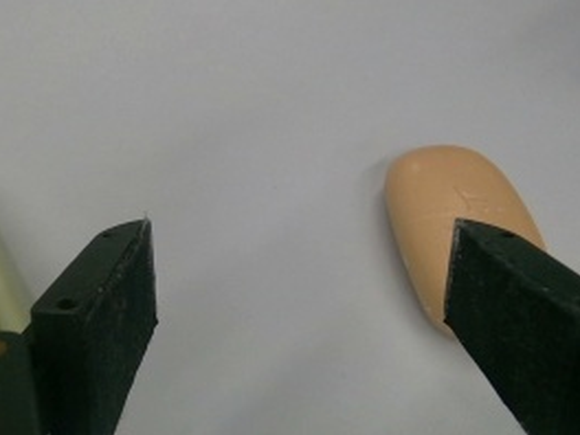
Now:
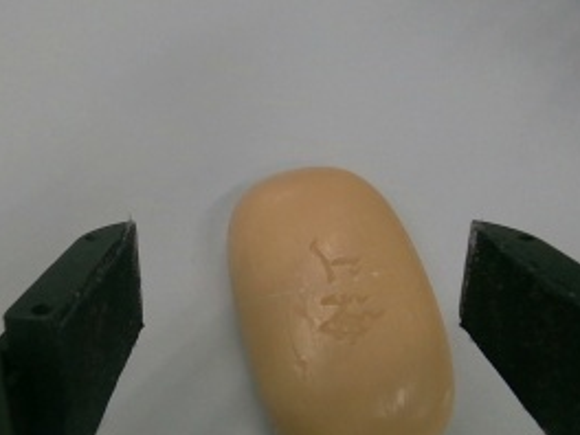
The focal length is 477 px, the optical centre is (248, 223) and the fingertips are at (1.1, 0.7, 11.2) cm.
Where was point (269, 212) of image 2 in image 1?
[415, 173]
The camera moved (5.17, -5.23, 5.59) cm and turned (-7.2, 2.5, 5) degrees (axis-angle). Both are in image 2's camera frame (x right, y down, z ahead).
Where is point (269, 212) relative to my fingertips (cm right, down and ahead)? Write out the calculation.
In image 1: (415, 173)
Lens distortion: small
Without the rotation = (415, 173) rotated by (7.2, -2.5, -5) degrees = (388, 99)
Disparity in x = 388 - 269 = 119 px
Pixels from centre = 388 - 248 = 140 px
Depth = (focal length × move right - pixels from centre × move ahead) / disparity = (477 × 5.17 - 140 × 5.59) / 119 = (2466.09 - 782.6) / 119 = 1683.49 / 119 = 14.1 cm
Right of the camera = (x - centre x) × depth / focal length = (269 - 248) × 14.1 / 477 = 0.6 cm
Down from the camera = (y - centre y) × depth / focal length = (212 - 223) × 14.1 / 477 = -0.3 cm
From the fingertips = (right, down, depth) - fingertips = (0.6, -0.3, 14.1) - (1.1, 0.7, 11.2) = (-0.5, -1.0, 2.9) cm
Would closing now pinch that exact spot? no
